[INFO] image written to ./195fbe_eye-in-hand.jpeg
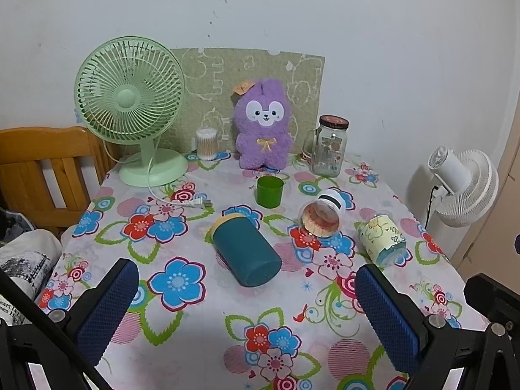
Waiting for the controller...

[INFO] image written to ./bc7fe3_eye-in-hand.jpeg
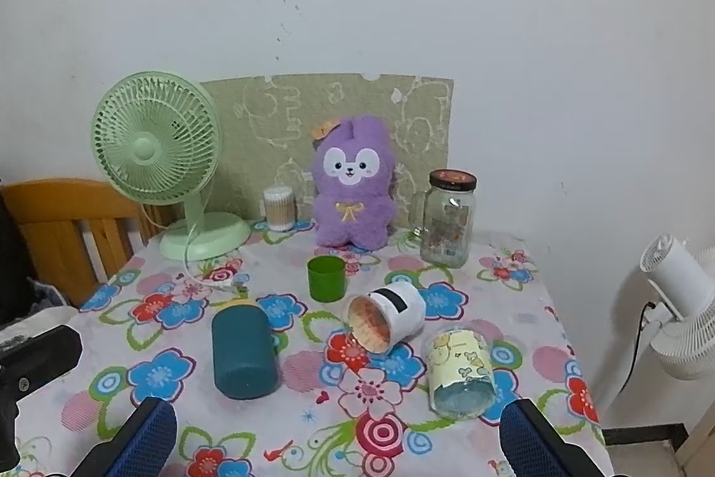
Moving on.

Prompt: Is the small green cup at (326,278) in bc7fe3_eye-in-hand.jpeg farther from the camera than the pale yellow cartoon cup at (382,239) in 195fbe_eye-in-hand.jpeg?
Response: Yes.

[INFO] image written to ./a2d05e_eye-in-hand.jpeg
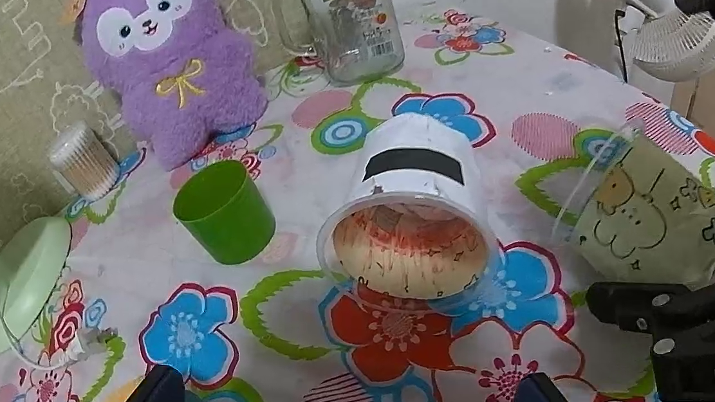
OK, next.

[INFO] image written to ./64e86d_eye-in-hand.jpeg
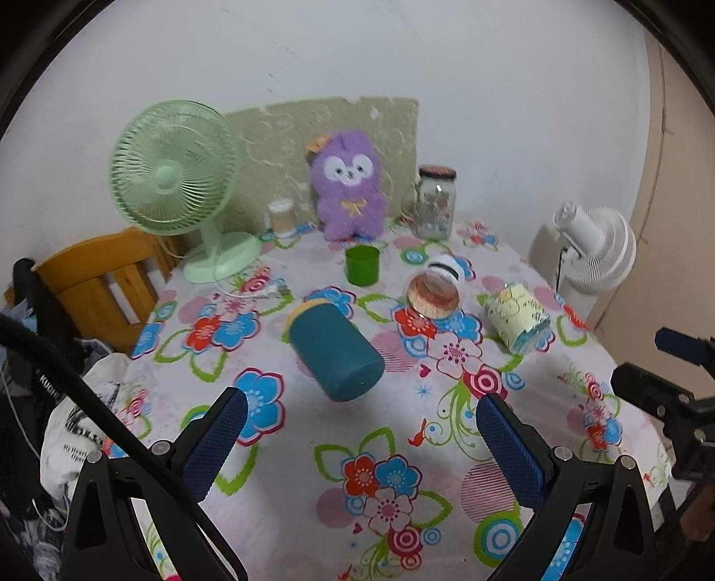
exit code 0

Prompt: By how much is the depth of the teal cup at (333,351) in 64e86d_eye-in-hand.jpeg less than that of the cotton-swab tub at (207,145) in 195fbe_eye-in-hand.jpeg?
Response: 39.6 centimetres.

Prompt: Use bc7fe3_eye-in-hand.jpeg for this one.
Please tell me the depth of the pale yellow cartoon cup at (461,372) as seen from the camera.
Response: 32.8 centimetres.

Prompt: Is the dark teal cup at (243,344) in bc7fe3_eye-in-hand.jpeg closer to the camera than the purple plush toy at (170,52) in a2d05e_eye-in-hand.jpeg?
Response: No.

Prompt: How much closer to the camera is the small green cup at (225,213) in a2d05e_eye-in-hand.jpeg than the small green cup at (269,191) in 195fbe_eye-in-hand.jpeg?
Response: 27.5 centimetres.

